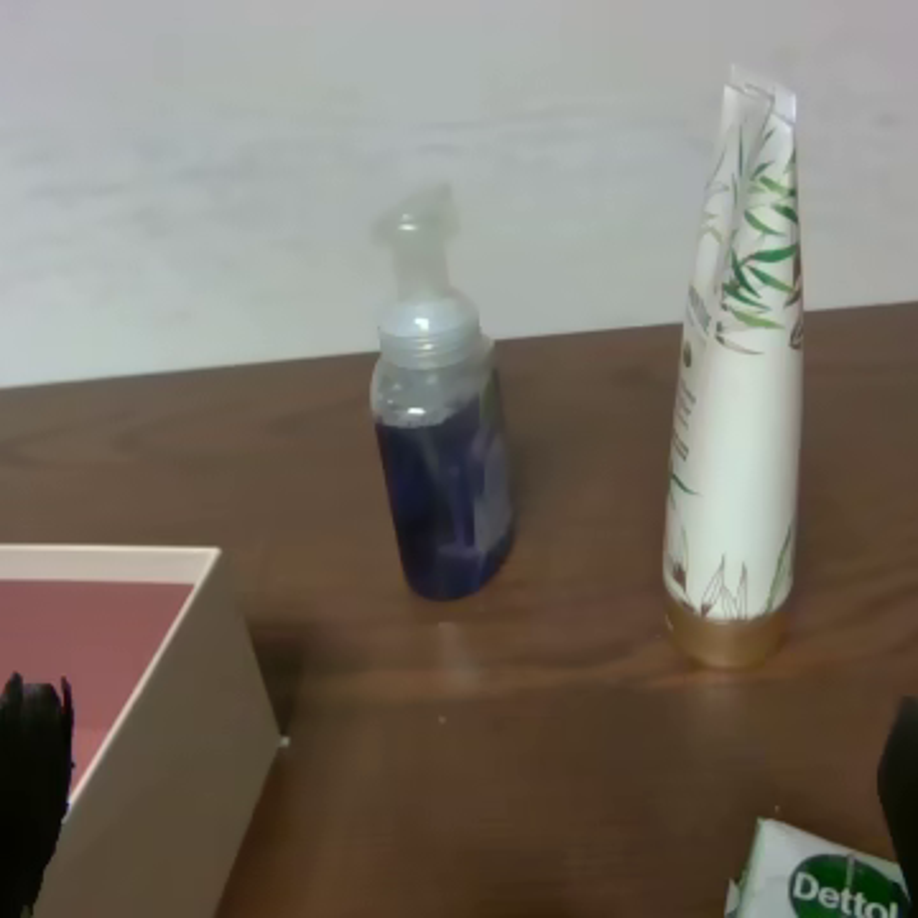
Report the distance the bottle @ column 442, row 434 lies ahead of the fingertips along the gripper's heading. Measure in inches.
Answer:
approx. 9 inches
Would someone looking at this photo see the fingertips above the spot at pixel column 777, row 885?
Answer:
yes
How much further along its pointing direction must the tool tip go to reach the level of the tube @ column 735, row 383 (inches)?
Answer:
approx. 7 inches
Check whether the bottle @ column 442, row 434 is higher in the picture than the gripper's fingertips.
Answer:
yes
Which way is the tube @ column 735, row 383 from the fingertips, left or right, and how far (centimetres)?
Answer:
right 8 centimetres
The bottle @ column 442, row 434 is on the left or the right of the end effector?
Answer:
left
